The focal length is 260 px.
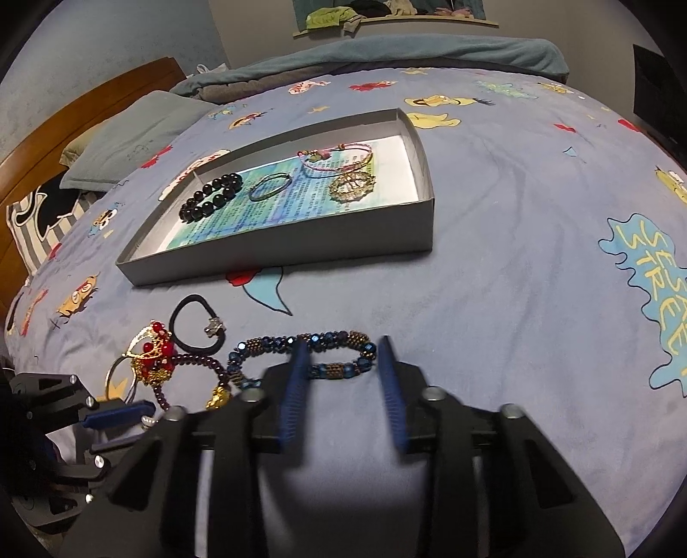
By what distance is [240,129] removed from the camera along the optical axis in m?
0.509

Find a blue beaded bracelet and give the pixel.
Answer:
(329, 340)

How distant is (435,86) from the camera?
1.466 feet

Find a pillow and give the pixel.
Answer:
[129,142]

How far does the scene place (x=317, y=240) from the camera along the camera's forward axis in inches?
5.90

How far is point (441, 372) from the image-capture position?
101 mm

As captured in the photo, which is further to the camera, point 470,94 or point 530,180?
point 470,94

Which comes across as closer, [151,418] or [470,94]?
[151,418]

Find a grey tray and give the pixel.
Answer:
(301, 253)

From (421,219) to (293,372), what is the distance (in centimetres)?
9.7

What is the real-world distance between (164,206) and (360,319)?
297mm

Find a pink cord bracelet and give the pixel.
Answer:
(335, 155)

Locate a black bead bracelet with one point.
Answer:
[211, 195]

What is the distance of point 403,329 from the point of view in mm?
120

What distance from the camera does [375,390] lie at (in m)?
0.103

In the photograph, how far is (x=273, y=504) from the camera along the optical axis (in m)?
0.078

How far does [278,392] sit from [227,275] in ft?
0.403

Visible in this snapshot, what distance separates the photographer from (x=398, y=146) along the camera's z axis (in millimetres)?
242

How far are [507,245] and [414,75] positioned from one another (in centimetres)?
74.6

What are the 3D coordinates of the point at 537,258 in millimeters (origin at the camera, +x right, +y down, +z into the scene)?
(115, -13, 123)

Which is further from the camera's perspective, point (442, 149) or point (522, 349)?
point (442, 149)

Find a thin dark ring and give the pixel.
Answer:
(271, 187)

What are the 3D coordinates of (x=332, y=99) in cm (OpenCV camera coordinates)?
(-1.8, -41.4, 50.0)
